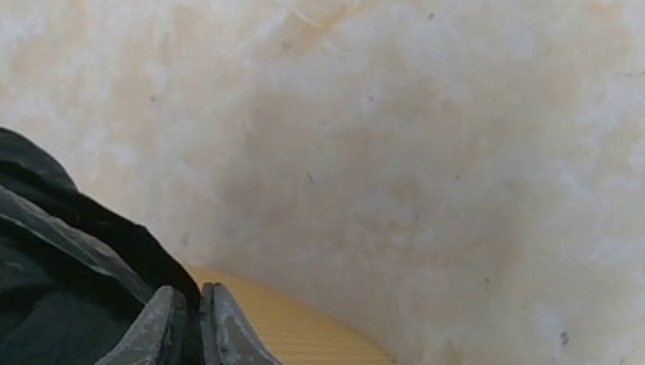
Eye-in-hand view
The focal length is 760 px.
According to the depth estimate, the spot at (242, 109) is 468 millimeters from the camera.
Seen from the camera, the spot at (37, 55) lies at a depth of 549 millimeters.
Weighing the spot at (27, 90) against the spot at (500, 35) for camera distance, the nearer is the spot at (500, 35).
